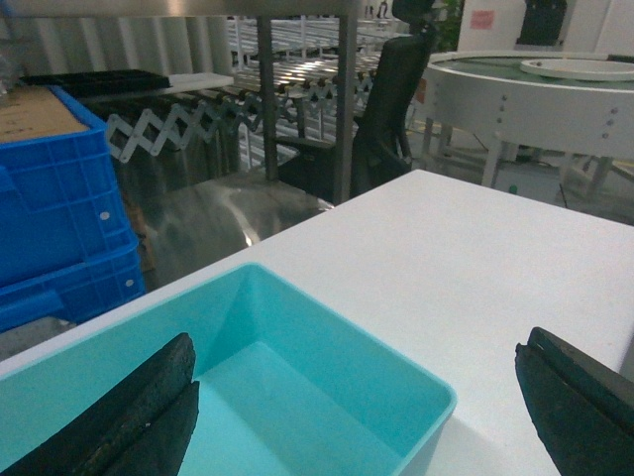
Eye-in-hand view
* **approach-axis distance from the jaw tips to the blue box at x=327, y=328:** 7.3 in
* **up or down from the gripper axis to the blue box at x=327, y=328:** down
